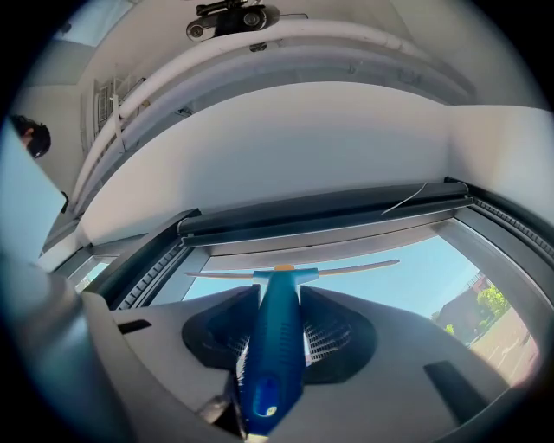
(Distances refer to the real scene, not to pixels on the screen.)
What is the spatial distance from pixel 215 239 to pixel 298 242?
6.36 inches

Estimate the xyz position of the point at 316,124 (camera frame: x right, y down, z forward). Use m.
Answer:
(0.077, -0.209, 0.231)

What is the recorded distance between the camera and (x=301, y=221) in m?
0.21

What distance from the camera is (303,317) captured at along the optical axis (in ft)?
0.32

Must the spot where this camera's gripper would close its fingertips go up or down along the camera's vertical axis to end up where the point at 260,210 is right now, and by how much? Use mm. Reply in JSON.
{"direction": "up", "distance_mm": 76}

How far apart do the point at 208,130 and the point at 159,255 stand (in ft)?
0.96

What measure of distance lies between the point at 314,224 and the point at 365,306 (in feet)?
0.50

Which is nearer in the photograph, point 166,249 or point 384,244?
point 166,249

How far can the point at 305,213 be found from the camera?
217mm

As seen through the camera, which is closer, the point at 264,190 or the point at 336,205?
the point at 336,205

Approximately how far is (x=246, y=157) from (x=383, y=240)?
38.8cm

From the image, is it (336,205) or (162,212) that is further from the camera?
(162,212)

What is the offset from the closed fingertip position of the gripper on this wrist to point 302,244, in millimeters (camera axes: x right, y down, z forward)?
(55, -8, 166)

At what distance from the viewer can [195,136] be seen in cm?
25.5

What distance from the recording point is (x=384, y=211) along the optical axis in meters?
0.19

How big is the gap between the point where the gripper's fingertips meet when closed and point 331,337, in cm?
6.2

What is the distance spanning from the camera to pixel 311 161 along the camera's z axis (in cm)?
26.7

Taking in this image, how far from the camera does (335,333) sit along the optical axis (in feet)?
0.21

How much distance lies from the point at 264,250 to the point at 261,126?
0.27 meters

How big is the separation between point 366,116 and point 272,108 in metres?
0.21

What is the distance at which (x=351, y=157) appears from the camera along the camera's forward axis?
254mm

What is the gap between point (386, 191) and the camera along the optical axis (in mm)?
215

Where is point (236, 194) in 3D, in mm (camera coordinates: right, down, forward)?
(-107, -73, 313)

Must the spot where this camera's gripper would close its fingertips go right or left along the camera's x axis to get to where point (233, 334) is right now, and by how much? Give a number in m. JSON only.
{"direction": "left", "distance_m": 0.025}

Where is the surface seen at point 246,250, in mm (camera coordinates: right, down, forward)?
(-75, 61, 285)
